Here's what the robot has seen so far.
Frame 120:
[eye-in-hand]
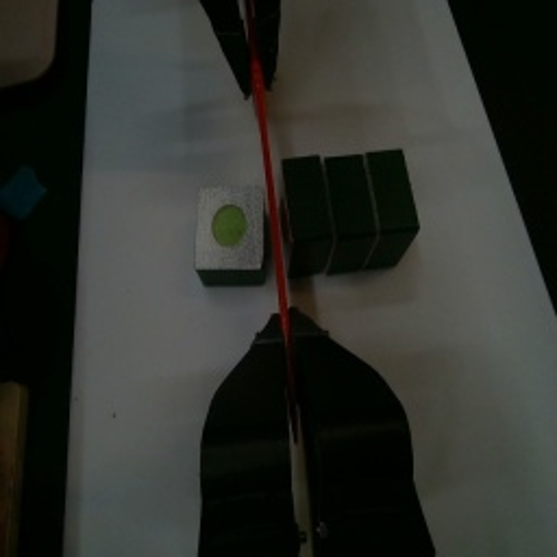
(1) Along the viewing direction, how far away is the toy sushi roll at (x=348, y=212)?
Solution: 16 centimeters
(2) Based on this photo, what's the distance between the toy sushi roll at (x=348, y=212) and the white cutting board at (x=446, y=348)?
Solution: 8 centimeters
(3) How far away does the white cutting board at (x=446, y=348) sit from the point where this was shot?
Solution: 18 centimeters
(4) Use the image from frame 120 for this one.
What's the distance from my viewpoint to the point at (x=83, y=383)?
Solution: 18 centimeters
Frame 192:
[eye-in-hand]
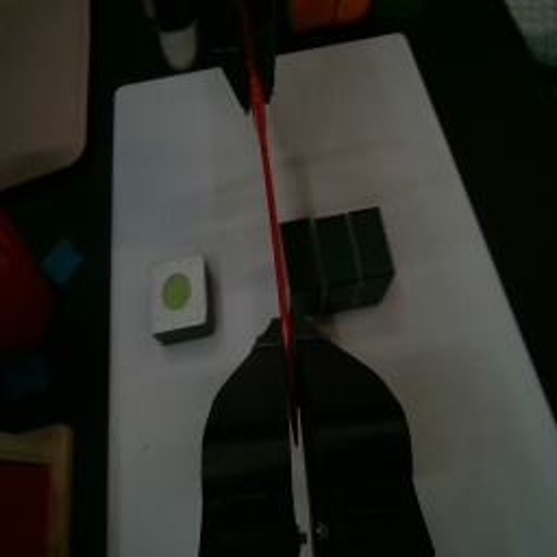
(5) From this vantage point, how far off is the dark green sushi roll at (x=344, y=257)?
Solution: 20 centimeters
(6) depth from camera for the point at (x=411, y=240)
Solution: 25 centimeters
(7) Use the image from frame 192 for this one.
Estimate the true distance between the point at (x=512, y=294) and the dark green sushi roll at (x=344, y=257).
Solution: 14 centimeters
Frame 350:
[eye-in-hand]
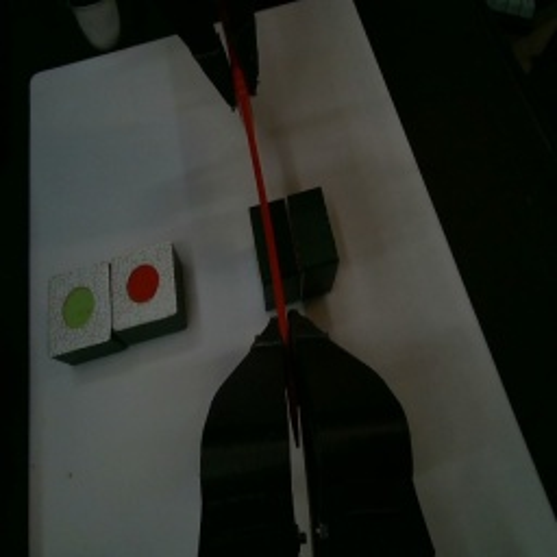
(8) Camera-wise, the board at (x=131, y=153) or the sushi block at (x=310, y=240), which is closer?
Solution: the sushi block
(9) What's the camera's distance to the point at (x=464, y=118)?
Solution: 25 centimeters
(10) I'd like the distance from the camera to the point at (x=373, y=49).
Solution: 27 centimeters
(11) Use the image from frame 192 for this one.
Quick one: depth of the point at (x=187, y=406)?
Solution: 22 centimeters
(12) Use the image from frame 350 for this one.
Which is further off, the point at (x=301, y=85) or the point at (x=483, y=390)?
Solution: the point at (x=301, y=85)
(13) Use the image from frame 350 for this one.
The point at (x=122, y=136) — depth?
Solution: 25 centimeters
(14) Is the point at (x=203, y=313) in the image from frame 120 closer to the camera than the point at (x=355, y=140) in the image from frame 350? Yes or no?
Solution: yes
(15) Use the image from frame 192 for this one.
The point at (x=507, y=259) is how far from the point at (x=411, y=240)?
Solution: 7 centimeters
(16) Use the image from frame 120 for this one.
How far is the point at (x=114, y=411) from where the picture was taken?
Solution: 17 centimeters
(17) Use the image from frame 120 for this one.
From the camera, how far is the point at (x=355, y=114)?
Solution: 22 centimeters
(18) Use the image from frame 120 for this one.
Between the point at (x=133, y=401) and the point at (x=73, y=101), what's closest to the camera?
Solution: the point at (x=133, y=401)
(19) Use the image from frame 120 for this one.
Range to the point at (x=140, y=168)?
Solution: 21 centimeters
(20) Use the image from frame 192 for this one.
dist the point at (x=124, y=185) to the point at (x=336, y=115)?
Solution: 19 centimeters
